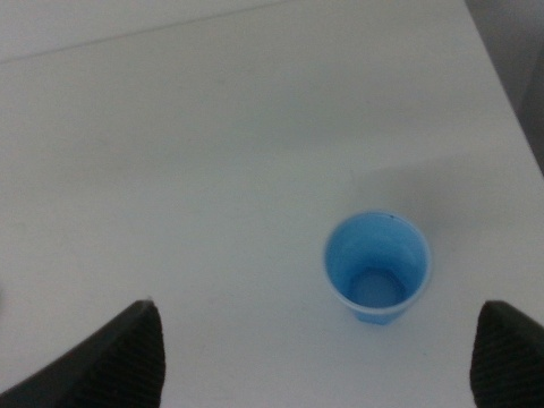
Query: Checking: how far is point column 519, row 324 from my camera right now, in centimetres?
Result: 10.0
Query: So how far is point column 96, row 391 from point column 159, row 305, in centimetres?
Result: 34.5
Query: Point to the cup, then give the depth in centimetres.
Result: column 376, row 269, 39.9cm
